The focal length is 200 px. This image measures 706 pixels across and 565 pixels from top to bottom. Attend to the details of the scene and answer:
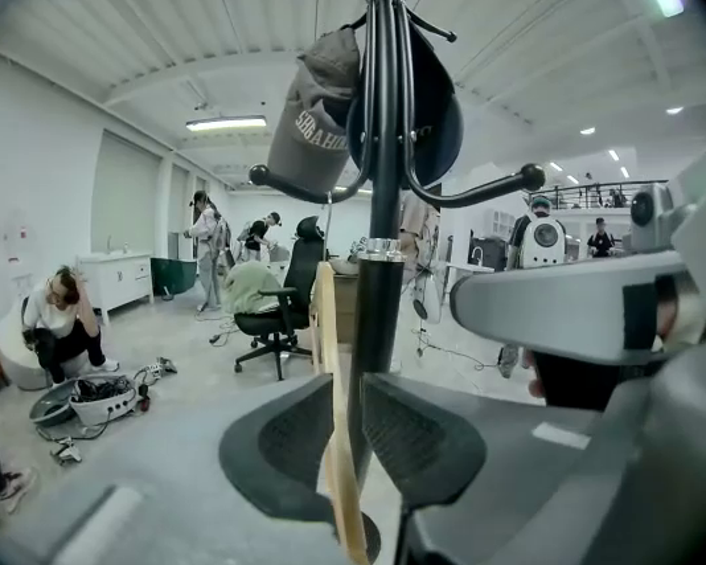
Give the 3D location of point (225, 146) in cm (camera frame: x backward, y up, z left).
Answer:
(-285.4, 252.1, 234.1)

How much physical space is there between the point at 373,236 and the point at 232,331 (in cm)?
232.7

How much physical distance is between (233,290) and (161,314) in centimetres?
186.1

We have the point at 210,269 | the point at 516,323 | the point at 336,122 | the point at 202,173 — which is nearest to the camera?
the point at 516,323

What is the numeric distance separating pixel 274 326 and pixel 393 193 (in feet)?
4.389

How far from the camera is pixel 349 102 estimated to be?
0.659 feet

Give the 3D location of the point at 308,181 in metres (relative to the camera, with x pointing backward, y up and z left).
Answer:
(-0.264, 0.145, 0.063)

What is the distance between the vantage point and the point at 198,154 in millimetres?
3079

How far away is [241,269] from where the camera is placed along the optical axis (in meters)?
1.453

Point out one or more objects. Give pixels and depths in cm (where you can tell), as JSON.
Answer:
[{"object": "wooden clothes hanger", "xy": [341, 479]}, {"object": "grey cap", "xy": [313, 115], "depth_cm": 18.7}, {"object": "coat stand", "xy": [378, 312], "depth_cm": 21.5}]

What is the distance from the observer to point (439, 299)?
4.780 feet

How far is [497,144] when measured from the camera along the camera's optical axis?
2462mm

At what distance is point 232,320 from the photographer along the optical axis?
7.454 ft

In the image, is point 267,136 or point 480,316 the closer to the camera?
point 480,316

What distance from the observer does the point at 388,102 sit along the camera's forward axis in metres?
0.173

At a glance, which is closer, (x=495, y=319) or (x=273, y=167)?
(x=495, y=319)

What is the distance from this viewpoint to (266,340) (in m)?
1.618

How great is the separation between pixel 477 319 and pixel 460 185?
454.6 cm
